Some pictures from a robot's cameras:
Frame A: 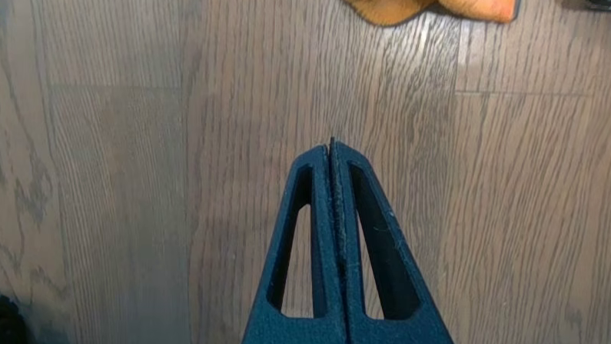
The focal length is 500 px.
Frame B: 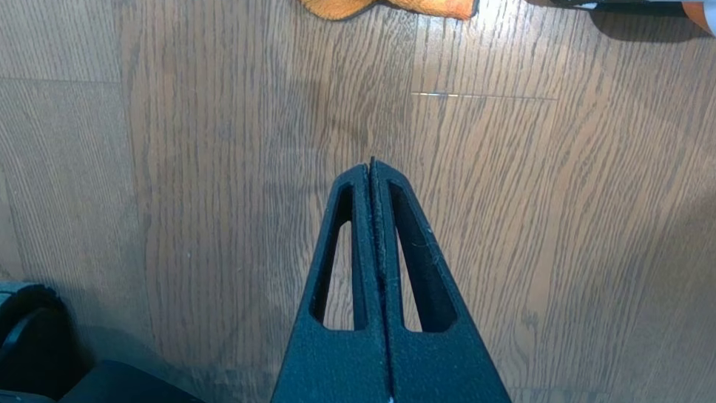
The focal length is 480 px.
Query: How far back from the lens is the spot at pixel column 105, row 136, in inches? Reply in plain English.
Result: In camera coordinates, the spot at pixel column 105, row 136 has a depth of 16.7 in.
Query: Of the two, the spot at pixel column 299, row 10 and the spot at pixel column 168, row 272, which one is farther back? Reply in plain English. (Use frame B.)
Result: Between the spot at pixel column 299, row 10 and the spot at pixel column 168, row 272, the one lying at greater depth is the spot at pixel column 168, row 272.
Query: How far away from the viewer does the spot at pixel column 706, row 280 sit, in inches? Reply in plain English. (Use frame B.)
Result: The spot at pixel column 706, row 280 is at a depth of 19.3 in.
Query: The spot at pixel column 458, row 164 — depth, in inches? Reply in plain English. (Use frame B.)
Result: Along the camera's viewing axis, the spot at pixel column 458, row 164 is 17.5 in out.
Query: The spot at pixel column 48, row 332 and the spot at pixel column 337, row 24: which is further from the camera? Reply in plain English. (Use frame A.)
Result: Given the spot at pixel column 48, row 332 and the spot at pixel column 337, row 24, the farther one from the lens is the spot at pixel column 48, row 332.
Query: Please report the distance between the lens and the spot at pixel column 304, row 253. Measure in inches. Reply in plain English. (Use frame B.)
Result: In camera coordinates, the spot at pixel column 304, row 253 has a depth of 18.6 in.
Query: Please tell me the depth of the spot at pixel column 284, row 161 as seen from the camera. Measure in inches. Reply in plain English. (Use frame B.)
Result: The scene depth at the spot at pixel column 284, row 161 is 17.2 in.
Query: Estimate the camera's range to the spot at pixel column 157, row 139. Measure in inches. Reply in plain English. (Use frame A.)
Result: The spot at pixel column 157, row 139 appears at a camera distance of 18.7 in.
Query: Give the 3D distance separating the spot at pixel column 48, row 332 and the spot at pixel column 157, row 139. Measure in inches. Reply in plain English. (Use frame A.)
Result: Taking depth into account, the spot at pixel column 48, row 332 and the spot at pixel column 157, row 139 are 9.9 in apart.
